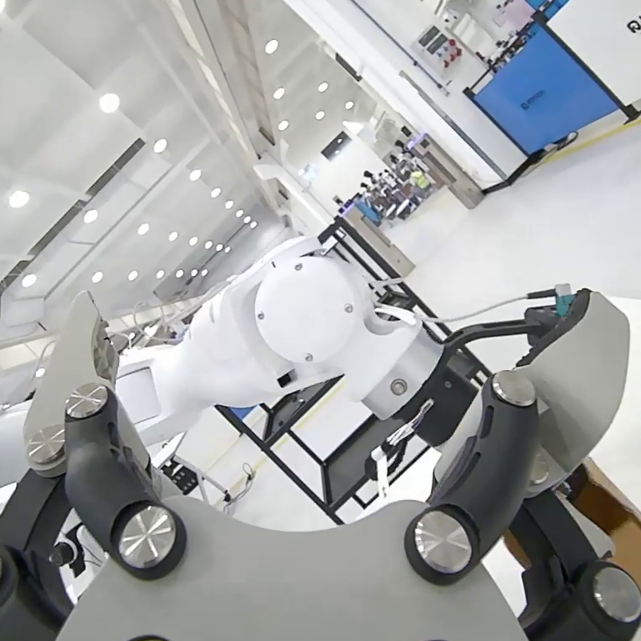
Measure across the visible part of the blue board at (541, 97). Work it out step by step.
Actual size ~ 83.1 cm
Opposite edges: (507, 63), (574, 130)
Size in the image = sqrt((574 - 507)**2 + (130 - 63)**2) = 95 px
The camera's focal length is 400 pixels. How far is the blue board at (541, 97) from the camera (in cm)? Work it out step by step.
Distance = focal length * actual size / size in the image = 400 * 83.1 / 95 = 349.9 cm
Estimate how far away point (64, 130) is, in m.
4.015
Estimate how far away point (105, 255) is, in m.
5.798
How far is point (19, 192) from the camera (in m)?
4.071
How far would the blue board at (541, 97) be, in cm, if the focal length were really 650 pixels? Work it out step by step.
Distance = focal length * actual size / size in the image = 650 * 83.1 / 95 = 568.6 cm
